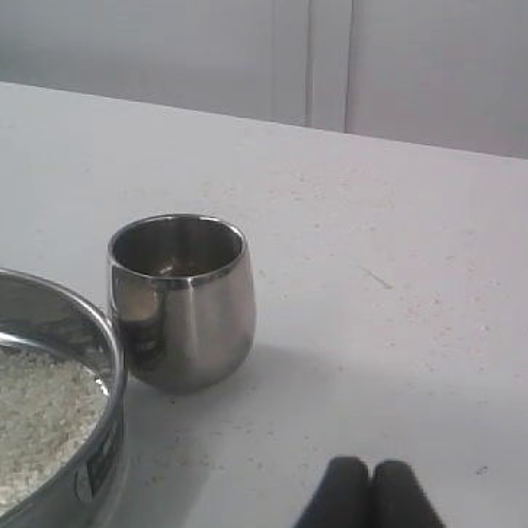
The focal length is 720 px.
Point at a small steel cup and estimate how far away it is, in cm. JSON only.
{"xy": [179, 290], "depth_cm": 35.4}
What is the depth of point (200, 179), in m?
0.64
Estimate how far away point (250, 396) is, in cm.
40.9
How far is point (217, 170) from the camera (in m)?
0.65
